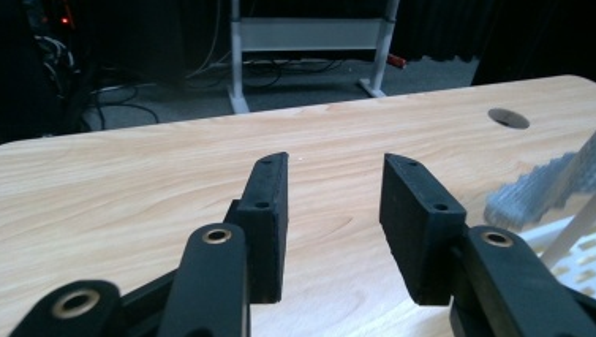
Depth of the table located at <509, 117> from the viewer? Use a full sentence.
From where the picture was taken, the table located at <509, 117> is about 42.6 centimeters away.
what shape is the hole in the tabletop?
it's round, though it looks like an oval from this angle.
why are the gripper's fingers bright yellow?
they're not yellow, the gripper's fingers are black.
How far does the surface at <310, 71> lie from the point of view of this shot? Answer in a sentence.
The distance between the camera and the surface at <310, 71> comes out to 193.1 centimeters.
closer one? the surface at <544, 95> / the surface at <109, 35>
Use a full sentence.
Between the surface at <544, 95> and the surface at <109, 35>, the one closer to the camera is the surface at <544, 95>.
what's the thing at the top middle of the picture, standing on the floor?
it's a light grey metal frame with two legs, like the base of a desk.
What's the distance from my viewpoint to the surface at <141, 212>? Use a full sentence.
The estimated depth of the surface at <141, 212> from the camera is 25.7 centimeters.
